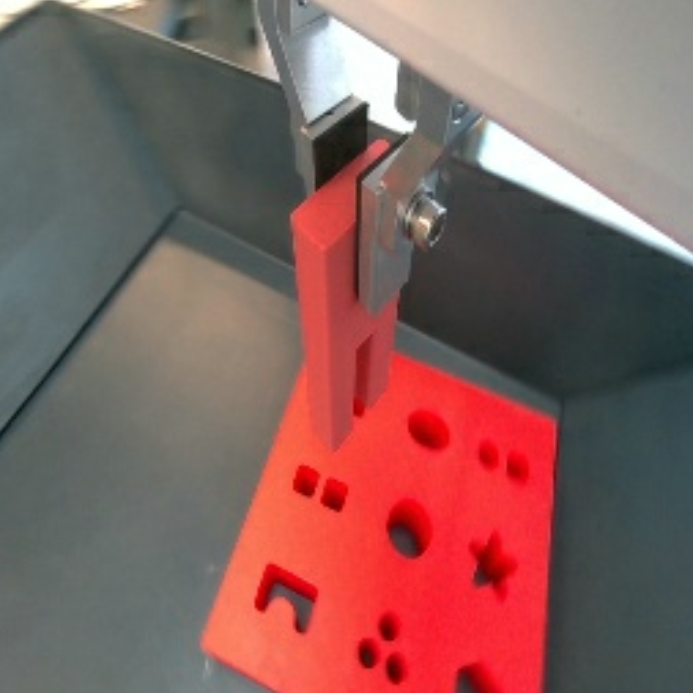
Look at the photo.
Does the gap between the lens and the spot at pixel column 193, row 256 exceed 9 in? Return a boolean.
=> true
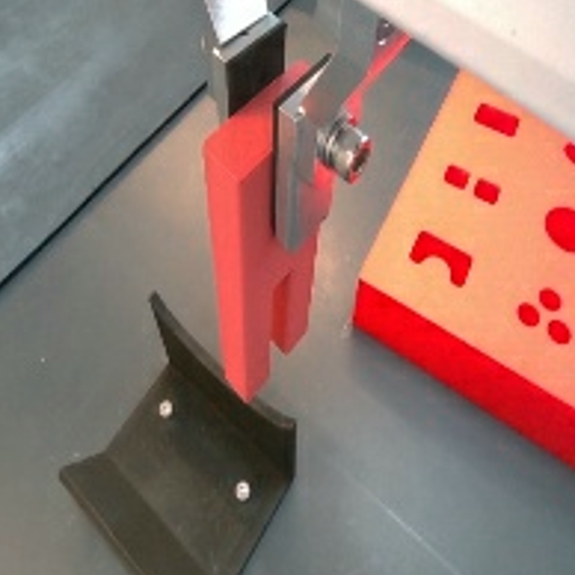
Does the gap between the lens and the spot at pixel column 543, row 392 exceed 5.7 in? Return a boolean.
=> true
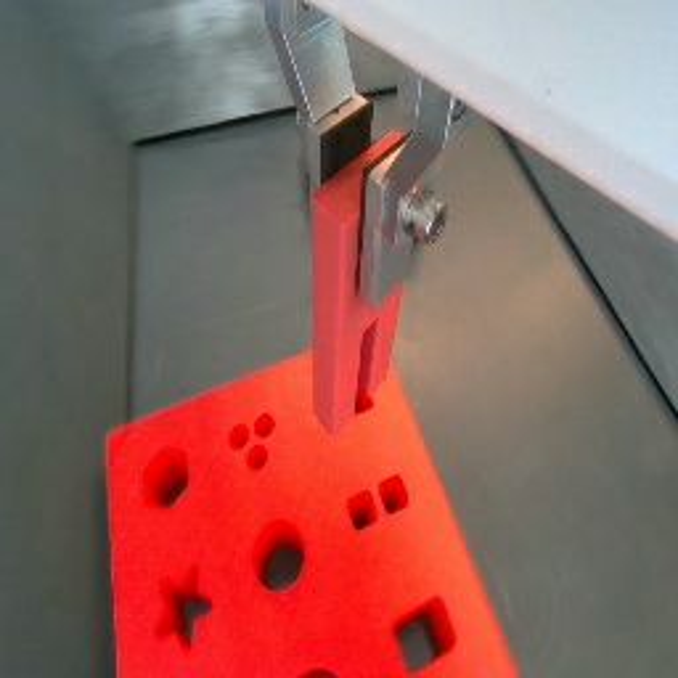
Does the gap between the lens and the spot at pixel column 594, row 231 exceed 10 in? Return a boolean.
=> true
